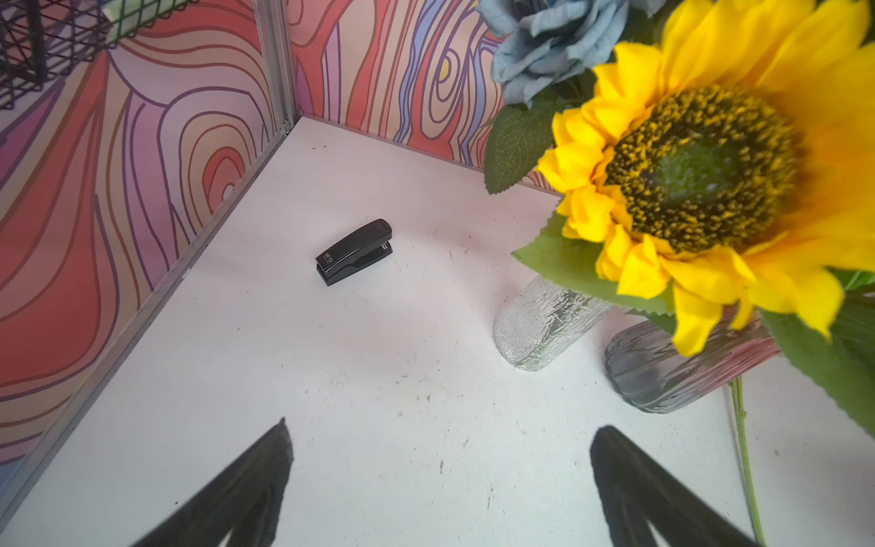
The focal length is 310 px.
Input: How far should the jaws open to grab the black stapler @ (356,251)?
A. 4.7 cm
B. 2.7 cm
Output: A
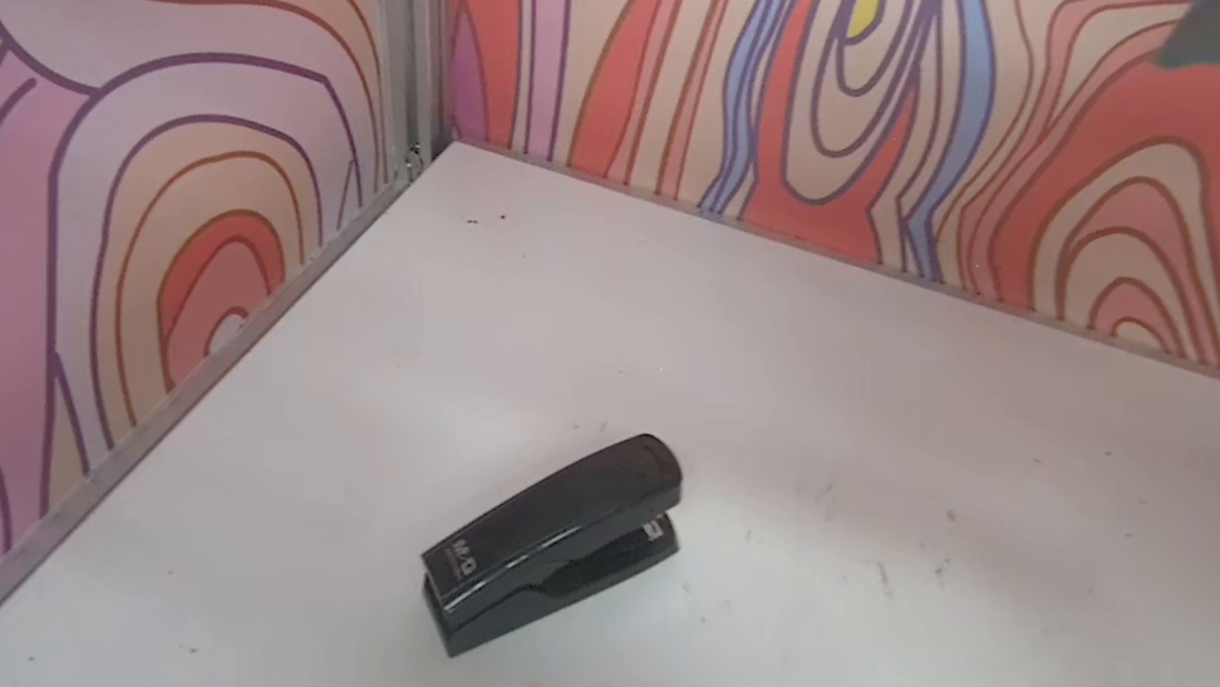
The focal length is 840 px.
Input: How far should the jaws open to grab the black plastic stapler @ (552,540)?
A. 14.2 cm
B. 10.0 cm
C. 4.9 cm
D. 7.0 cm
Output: C
